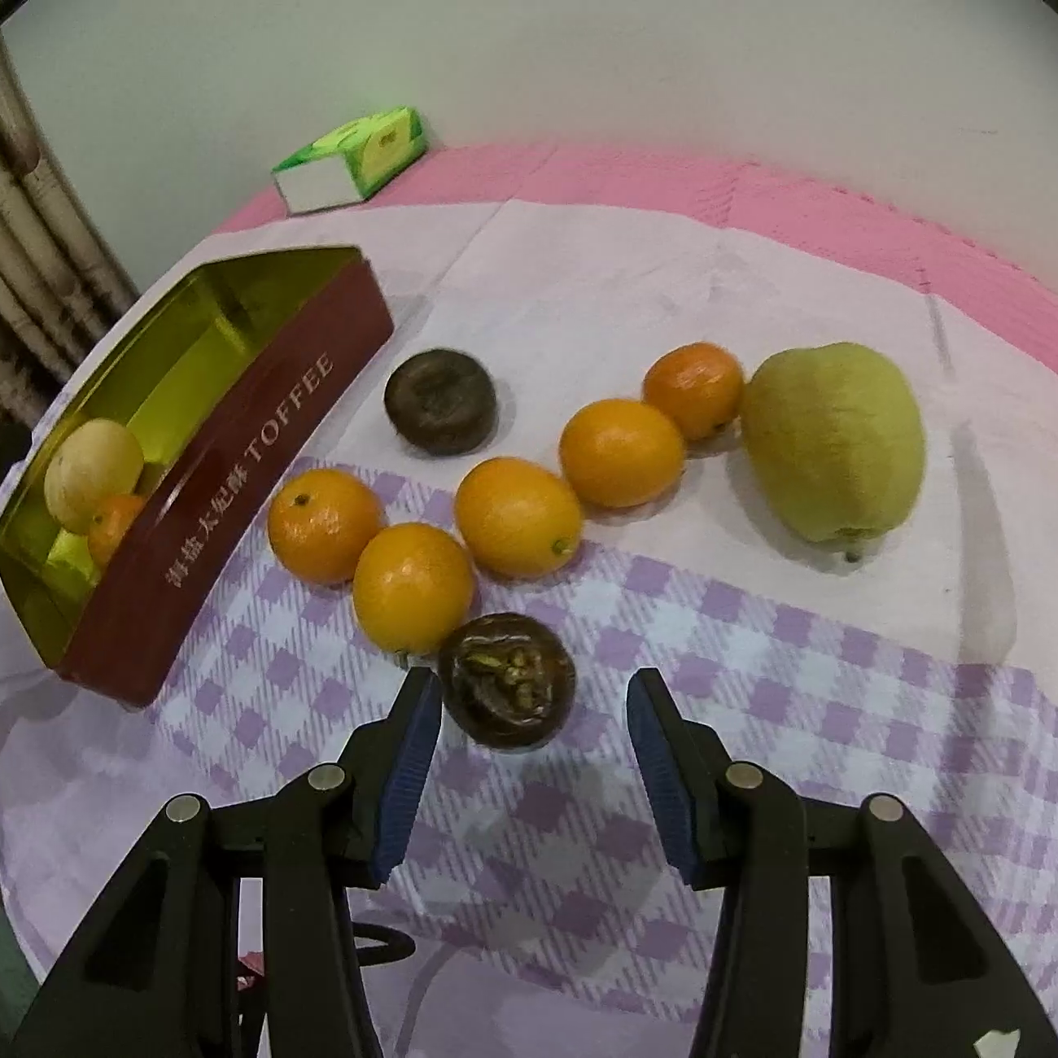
Let me know the depth of the green tissue box.
[A] 31 centimetres
[B] 95 centimetres
[C] 54 centimetres
[A] 31 centimetres

Could you estimate how far the dark brown wrinkled fruit at pixel (438, 395) is from the camera?
[A] 10 centimetres
[B] 31 centimetres
[C] 6 centimetres
[D] 18 centimetres
[D] 18 centimetres

Find the real distance, not the image one, between the green tissue box at pixel (352, 163) and the dark brown wrinkled fruit at pixel (438, 395).
[A] 33 centimetres
[B] 64 centimetres
[A] 33 centimetres

How wide must the gripper open to fit around the dark brown wrinkled fruit at pixel (438, 395)?
[A] 4 centimetres
[B] 2 centimetres
[A] 4 centimetres

Work out how far the large green fruit at pixel (831, 417) is from the camera's viewpoint.
[A] 7 centimetres
[B] 3 centimetres
[C] 5 centimetres
[D] 12 centimetres
[D] 12 centimetres

